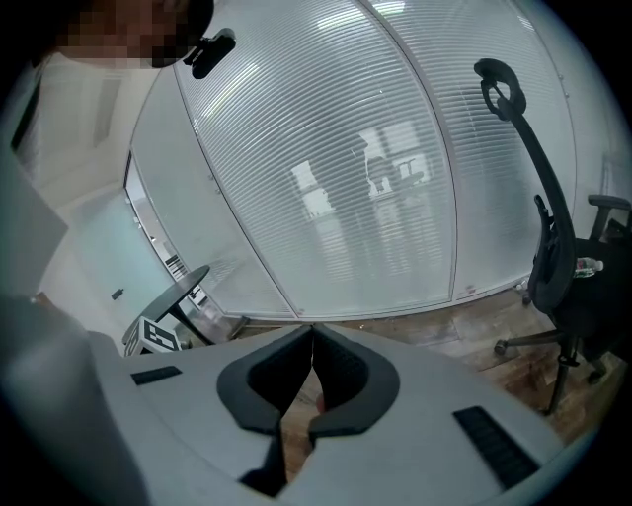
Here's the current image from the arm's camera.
Q1. Checking: how far is point x=188, y=212 from my camera right now? Reply in plain English.
A1. The estimated depth of point x=188, y=212 from the camera is 0.927 metres.

Q2. What's nearer the camera in this picture, point x=205, y=317 or point x=343, y=211? Reply in plain English.
A2. Between point x=205, y=317 and point x=343, y=211, the one more in the foreground is point x=343, y=211.

Q3. the depth at point x=330, y=319? Reply in plain English.
A3. Along the camera's viewing axis, point x=330, y=319 is 1.027 metres out.

Q4. Give me the range from the camera to point x=359, y=327. Reply in plain English.
A4. The distance between the camera and point x=359, y=327 comes out to 0.885 metres.

Q5. how far away is point x=229, y=313 from the camera in this shot
Reply in plain English.
A5. In camera coordinates, point x=229, y=313 has a depth of 1.527 metres.

Q6. In this picture, how far from the camera is point x=241, y=147? Reply in plain English.
A6. The distance from the camera to point x=241, y=147 is 0.620 metres.

Q7. Estimate the distance that separates point x=359, y=327 and point x=205, y=317. Reply in plain English.
A7. Point x=359, y=327 and point x=205, y=317 are 2.080 metres apart.

